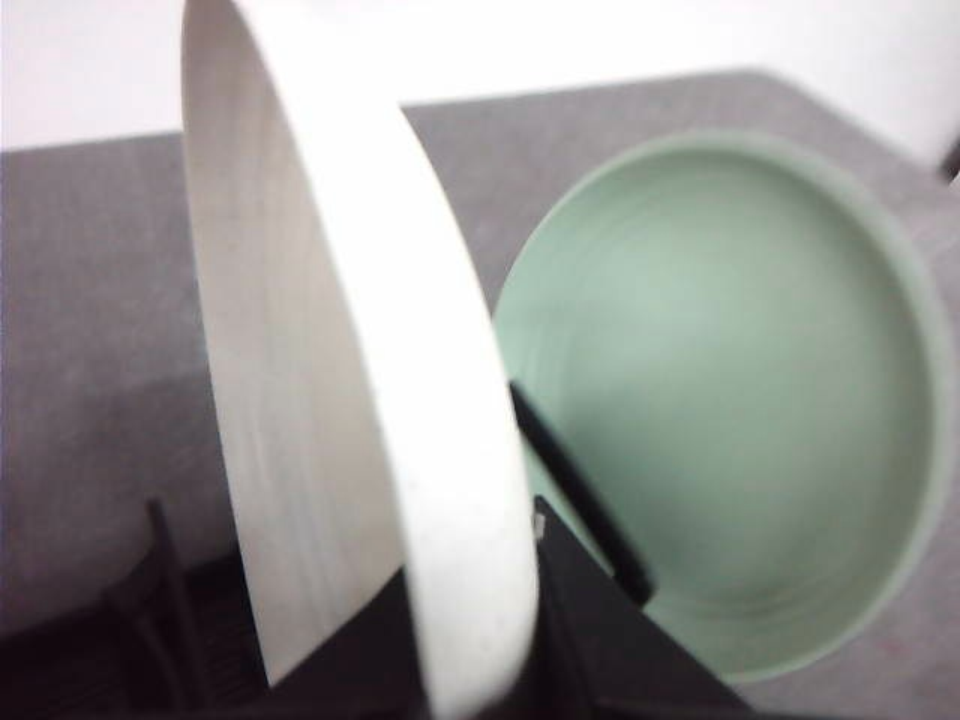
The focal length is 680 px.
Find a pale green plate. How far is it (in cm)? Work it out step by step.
Pixel: (722, 326)
Opposite edges: (620, 157), (879, 605)
Apparent size = √((879 − 620)² + (605 − 157)²) = 517 px
True size ≈ 18.5 cm
Depth = focal length × true size / apparent size = 680 × 18.5 / 517 = 24.3 cm
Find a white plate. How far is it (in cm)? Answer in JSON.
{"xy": [368, 491], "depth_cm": 19.0}
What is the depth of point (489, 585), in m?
0.072
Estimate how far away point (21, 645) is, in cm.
25.0
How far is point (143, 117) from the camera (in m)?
0.512
